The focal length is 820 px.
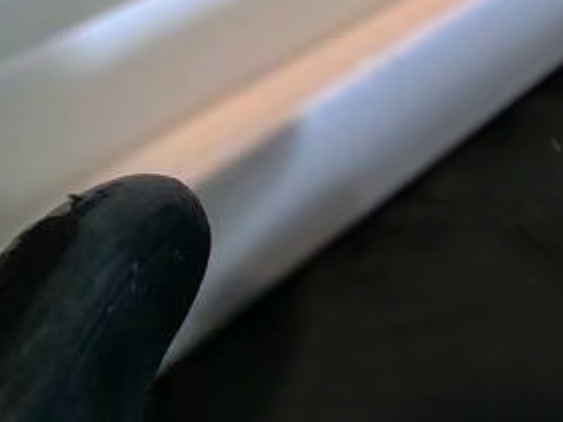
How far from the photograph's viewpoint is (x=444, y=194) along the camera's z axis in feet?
0.54

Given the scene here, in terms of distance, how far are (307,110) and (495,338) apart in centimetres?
4.9

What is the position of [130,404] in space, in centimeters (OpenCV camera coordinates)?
(-1.4, 1.8, 8.0)

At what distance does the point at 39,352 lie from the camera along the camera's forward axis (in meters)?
0.07

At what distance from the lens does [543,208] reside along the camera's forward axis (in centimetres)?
15.8

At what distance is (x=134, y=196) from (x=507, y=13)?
0.315 ft

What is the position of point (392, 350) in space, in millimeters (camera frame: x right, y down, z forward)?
(19, 23, 138)

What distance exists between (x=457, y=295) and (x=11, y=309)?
0.300 feet

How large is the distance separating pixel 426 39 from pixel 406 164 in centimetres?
2.7

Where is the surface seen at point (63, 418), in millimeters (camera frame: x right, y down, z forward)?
(-17, 16, 68)

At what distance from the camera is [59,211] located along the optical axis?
3.38 inches

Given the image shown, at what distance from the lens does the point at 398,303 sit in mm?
145

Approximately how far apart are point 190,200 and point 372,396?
5.1 cm

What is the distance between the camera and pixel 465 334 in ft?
0.45

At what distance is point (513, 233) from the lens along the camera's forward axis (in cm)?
15.4

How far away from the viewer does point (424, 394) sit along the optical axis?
13.0 cm

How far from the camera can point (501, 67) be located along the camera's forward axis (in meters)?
0.16

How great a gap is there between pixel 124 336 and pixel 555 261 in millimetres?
95
